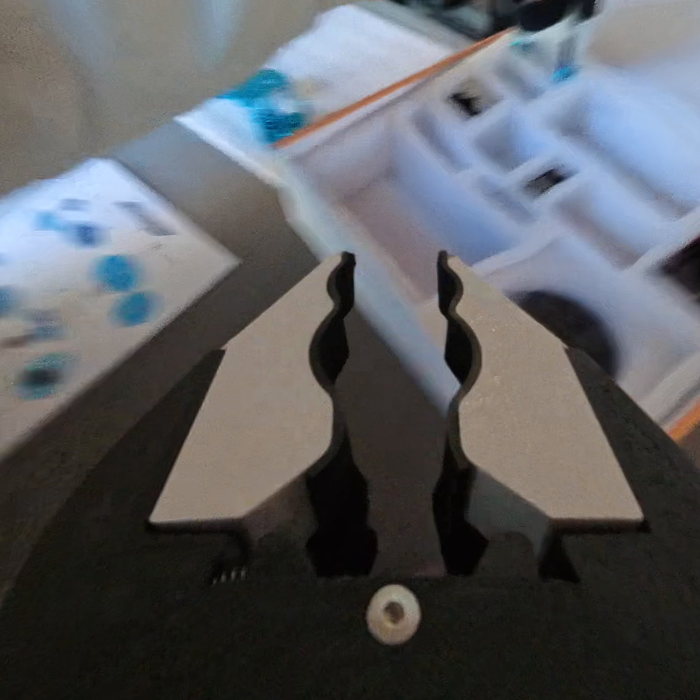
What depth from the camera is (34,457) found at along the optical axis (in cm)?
36.0

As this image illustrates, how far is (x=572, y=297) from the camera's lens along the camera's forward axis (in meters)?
0.303

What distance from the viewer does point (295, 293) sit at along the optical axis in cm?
11.4

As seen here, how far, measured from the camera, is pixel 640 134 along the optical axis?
344mm

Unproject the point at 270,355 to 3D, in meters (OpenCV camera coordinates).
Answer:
(-0.016, 0.000, 0.096)

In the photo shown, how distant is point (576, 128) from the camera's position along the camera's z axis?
388 mm

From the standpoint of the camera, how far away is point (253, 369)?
93 millimetres

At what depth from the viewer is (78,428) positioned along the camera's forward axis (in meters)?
0.365

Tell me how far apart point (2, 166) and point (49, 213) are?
0.635 ft

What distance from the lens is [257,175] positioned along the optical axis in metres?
0.452

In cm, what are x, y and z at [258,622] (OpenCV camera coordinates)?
(-0.9, 2.9, 5.4)

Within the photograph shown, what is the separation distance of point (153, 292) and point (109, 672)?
39.3 cm

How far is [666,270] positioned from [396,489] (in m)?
0.250

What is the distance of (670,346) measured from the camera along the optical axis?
0.897 feet

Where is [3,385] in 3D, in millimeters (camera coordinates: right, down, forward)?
(-264, 22, 387)
